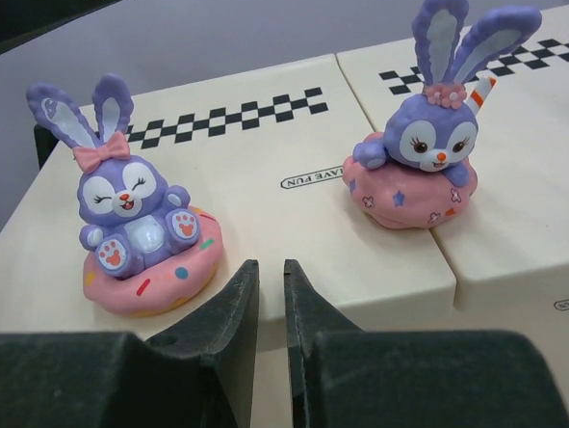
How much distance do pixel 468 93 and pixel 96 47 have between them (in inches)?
15.83

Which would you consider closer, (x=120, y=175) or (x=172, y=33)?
(x=120, y=175)

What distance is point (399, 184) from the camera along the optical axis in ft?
0.493

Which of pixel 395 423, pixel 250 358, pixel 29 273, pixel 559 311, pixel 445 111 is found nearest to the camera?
pixel 395 423

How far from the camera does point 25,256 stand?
203 millimetres

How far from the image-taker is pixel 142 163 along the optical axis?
0.163 meters

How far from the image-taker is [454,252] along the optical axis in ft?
0.506

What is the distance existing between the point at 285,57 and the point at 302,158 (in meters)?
0.289

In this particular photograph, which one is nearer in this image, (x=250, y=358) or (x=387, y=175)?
(x=250, y=358)

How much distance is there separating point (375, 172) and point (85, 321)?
13.8 centimetres

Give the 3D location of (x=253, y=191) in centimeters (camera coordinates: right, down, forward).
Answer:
(-1.7, -1.3, 21.2)

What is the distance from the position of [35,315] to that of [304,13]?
413mm

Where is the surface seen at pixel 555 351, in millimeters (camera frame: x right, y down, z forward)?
(227, 115, 310)

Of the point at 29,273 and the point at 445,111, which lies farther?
the point at 29,273

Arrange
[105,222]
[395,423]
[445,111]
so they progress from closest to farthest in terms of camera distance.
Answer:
[395,423] → [445,111] → [105,222]

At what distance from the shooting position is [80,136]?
16.0 centimetres

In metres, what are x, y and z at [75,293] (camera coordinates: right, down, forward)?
(-0.098, 0.037, 0.176)

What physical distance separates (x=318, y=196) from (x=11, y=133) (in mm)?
486

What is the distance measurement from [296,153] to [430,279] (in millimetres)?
116

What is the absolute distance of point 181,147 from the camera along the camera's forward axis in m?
0.263

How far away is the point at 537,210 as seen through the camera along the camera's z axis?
16.3 centimetres

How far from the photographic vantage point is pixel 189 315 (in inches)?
3.60

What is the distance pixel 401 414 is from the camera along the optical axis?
30 mm
